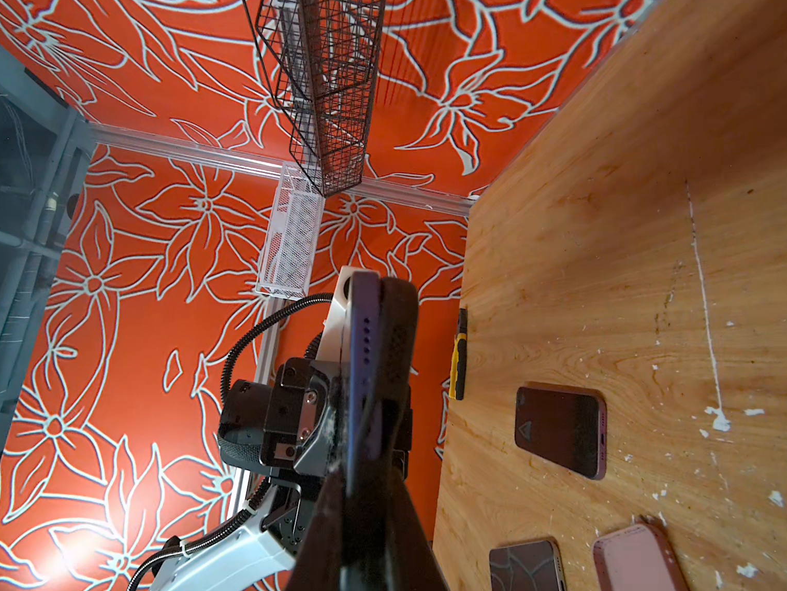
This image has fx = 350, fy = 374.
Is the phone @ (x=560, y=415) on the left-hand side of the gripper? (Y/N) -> N
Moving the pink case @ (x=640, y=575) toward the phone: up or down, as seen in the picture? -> up
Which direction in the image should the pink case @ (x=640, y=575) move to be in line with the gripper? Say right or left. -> left
